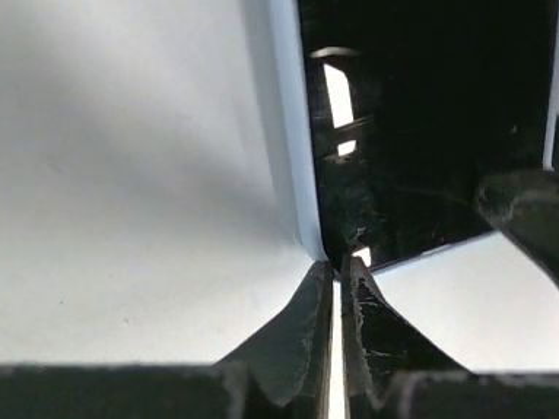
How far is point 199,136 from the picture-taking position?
13.0 cm

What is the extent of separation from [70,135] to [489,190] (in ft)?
0.335

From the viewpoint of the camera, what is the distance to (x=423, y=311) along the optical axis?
0.572 feet

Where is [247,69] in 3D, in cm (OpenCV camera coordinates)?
(-0.7, -3.1, 12.6)

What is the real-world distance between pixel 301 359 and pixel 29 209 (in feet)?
0.243

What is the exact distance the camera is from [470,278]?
0.175m

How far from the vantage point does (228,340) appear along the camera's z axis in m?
0.156

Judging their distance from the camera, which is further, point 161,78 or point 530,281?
point 530,281

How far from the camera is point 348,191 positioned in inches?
5.51

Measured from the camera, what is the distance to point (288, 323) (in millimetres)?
98

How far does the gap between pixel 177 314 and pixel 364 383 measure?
3.38 inches

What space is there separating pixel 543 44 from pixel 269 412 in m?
0.138

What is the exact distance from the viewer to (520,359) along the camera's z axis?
0.201 metres

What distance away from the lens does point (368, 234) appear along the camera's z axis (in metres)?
0.147

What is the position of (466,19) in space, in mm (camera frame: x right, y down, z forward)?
(45, -46, 130)

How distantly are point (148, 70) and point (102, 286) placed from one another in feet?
0.171

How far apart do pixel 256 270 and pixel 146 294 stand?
2.8 centimetres

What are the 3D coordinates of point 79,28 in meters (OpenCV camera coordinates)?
(-0.039, -0.035, 0.114)

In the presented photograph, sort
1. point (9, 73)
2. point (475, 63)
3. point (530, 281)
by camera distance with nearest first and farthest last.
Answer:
1. point (9, 73)
2. point (475, 63)
3. point (530, 281)

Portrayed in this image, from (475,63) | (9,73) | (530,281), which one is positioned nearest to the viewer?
(9,73)

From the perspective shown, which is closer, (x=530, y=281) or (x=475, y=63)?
(x=475, y=63)

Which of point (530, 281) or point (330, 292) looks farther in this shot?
point (530, 281)

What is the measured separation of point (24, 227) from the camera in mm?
127
